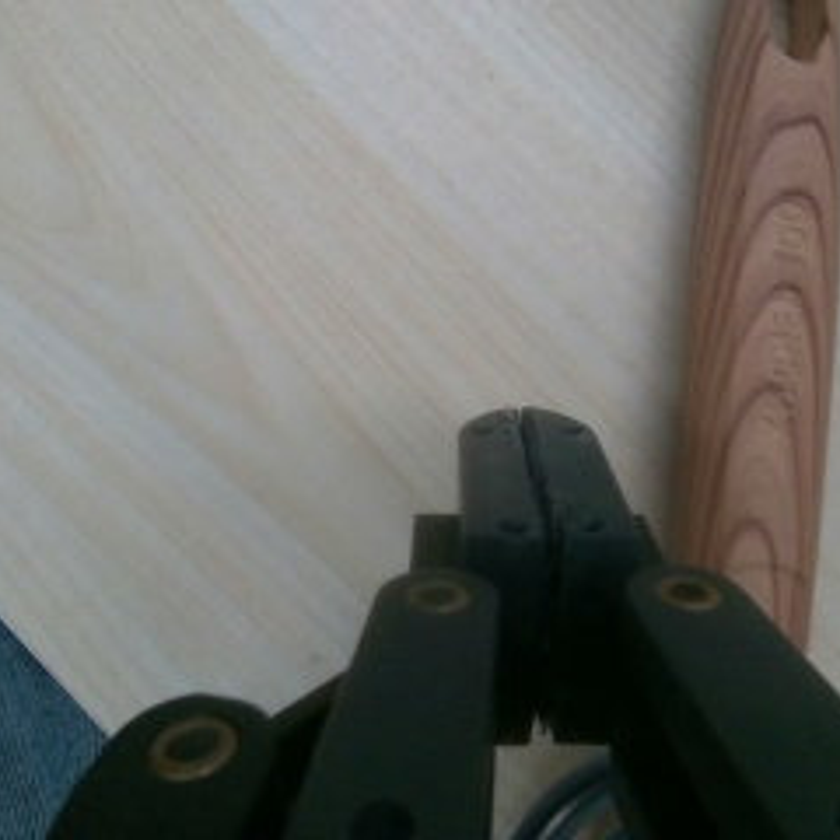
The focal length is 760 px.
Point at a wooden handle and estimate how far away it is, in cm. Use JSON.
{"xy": [764, 334], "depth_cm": 12.0}
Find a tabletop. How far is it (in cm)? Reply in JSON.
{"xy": [145, 264], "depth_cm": 13.6}
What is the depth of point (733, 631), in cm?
6.5
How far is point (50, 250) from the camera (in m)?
0.137
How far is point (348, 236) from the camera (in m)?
0.133
